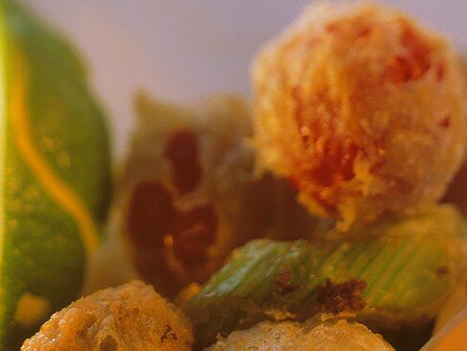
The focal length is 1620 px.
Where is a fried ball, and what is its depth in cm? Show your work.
Position in the image: (361, 110)
Opposite edges: (283, 32), (442, 194)
Size in the image = sqrt((442 - 283)^2 + (194 - 32)^2) = 227 px
Actual size: about 3.4 cm
Depth = focal length * actual size / size in the image = 1620 * 3.4 / 227 = 24.3 cm
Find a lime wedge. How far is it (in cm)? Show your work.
Position in the image: (29, 169)
Opposite edges: (19, 346), (25, 7)
Size in the image = sqrt((25 - 19)^2 + (346 - 7)^2) = 339 px
Actual size: about 5.5 cm
Depth = focal length * actual size / size in the image = 1620 * 5.5 / 339 = 26.3 cm
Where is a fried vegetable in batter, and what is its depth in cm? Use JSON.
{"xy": [340, 276], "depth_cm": 23.5}
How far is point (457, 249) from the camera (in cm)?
23.9
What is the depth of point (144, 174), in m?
0.270
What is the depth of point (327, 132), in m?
0.243
